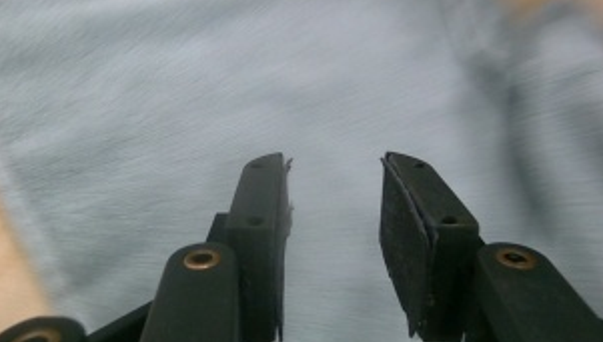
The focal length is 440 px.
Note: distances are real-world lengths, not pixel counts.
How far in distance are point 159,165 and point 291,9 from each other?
11.9 cm

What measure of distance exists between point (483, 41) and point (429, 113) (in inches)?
3.42

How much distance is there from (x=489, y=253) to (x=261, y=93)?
0.132 m

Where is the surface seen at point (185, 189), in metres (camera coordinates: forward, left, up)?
(0.150, 0.040, -0.006)

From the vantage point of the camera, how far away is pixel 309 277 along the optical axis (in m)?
0.154

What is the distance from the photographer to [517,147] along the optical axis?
0.754 ft

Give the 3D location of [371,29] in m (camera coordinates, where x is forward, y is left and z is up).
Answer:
(0.239, -0.038, 0.078)

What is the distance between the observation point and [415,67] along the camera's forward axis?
0.234 m

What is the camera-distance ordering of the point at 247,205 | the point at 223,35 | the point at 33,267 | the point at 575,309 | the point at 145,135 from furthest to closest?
1. the point at 223,35
2. the point at 145,135
3. the point at 33,267
4. the point at 247,205
5. the point at 575,309

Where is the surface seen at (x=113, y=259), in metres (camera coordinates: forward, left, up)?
(0.131, 0.057, -0.027)

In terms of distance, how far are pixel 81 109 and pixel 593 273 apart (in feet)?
0.737

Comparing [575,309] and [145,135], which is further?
[145,135]

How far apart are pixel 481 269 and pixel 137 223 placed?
0.351 feet

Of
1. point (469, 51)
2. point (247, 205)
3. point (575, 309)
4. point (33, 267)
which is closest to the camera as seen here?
point (575, 309)

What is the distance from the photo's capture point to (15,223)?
0.130 meters

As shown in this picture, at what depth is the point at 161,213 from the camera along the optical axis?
0.143m

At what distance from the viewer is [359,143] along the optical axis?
0.631 ft

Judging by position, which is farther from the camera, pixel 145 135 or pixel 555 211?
pixel 555 211

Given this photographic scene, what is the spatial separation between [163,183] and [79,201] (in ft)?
0.088

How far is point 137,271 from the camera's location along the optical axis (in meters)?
0.131

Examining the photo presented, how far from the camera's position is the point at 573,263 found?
19.9cm

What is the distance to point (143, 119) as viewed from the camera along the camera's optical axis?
161mm

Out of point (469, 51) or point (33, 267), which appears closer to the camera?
point (33, 267)
